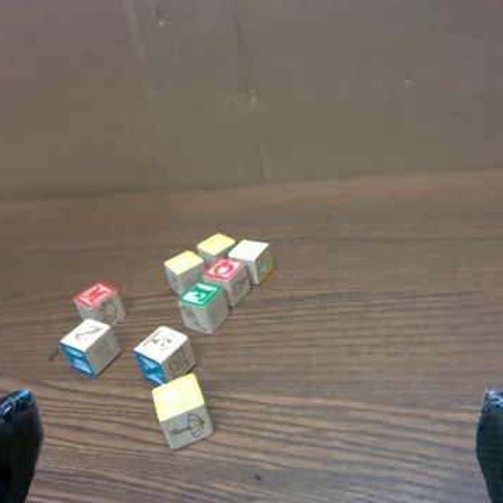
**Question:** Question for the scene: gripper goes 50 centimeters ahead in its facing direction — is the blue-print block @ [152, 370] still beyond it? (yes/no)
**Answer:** no

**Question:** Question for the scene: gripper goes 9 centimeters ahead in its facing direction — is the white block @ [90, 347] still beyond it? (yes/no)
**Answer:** yes

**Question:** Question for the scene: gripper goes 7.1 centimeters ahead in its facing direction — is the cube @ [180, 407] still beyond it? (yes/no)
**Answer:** yes

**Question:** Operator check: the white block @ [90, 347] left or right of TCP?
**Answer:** left

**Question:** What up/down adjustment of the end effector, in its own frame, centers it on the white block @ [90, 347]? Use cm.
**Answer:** down: 14.5

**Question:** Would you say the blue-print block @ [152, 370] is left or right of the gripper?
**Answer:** left

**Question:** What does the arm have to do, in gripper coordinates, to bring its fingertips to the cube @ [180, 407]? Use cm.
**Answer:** left: 4.8, then down: 13.8, then forward: 14.6

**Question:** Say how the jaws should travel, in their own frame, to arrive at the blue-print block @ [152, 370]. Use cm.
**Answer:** left: 7.8, then down: 15.1, then forward: 19.7

